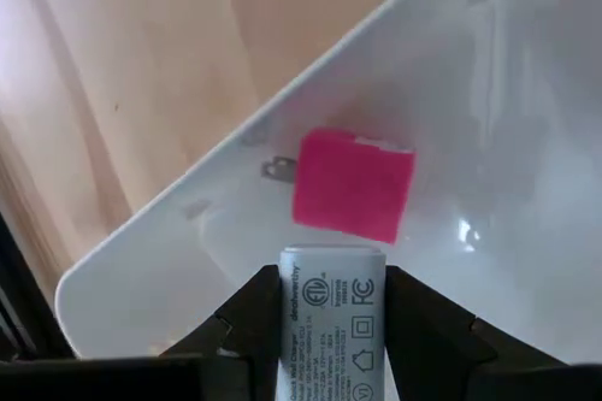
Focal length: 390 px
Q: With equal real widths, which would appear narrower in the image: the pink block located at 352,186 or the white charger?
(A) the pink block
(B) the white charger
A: A
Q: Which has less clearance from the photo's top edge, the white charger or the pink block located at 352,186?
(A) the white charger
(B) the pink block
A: B
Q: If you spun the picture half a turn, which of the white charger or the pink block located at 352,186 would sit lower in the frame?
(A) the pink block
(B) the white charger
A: A
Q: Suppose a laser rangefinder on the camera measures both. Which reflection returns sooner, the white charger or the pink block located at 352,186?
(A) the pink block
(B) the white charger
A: B
